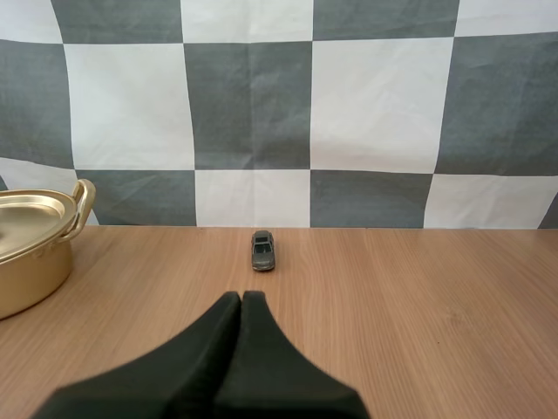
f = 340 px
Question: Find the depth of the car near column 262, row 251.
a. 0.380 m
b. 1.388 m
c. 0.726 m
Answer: a

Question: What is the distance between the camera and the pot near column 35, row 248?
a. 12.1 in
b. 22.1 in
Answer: a

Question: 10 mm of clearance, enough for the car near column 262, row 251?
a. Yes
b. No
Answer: b

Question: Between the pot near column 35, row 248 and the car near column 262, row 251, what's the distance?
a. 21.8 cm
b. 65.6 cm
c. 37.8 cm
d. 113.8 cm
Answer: a

